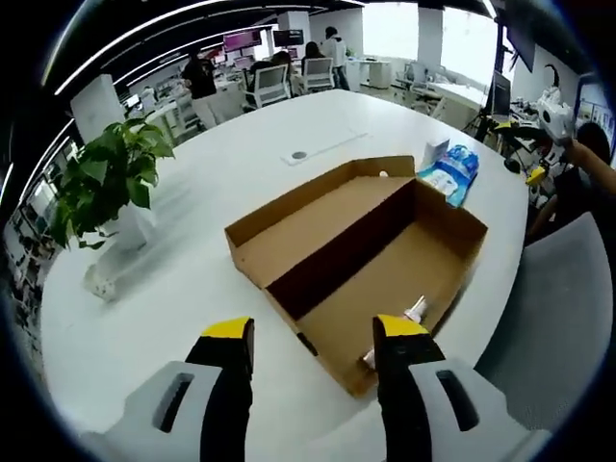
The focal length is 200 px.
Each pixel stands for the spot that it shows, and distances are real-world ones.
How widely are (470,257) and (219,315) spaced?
39.3 centimetres

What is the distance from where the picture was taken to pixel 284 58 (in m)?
1.86

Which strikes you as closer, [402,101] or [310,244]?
[310,244]

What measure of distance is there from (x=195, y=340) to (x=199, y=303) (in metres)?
0.06

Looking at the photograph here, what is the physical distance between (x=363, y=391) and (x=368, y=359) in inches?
2.33

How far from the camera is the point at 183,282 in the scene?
0.31m

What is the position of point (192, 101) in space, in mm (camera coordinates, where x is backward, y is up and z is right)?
(-1925, 1689, -1628)

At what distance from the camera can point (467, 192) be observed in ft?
1.31

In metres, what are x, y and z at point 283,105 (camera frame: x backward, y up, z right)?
(-0.872, 0.618, -0.158)

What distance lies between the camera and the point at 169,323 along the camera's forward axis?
25.7cm

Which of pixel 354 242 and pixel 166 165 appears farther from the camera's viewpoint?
pixel 166 165

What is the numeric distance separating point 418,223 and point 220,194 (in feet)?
1.45

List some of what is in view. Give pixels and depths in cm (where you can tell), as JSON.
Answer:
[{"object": "potted plant", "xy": [101, 183]}, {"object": "small white tube", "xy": [414, 311], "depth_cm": 23.0}, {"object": "brown cardboard shoe box", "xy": [355, 261], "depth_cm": 30.5}]

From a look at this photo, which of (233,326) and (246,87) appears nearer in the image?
(233,326)

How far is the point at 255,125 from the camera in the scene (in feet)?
2.37

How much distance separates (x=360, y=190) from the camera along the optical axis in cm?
34.6

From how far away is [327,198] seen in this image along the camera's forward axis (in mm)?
373

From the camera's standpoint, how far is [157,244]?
0.37 m
